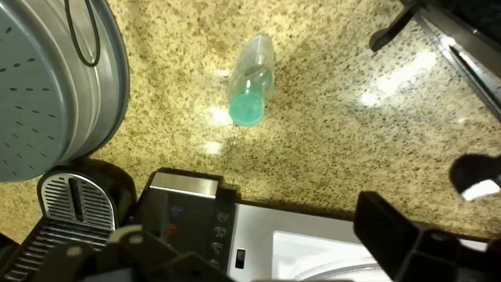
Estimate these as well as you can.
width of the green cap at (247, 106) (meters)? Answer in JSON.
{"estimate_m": 0.022}
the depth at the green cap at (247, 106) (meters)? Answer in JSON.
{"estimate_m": 0.224}
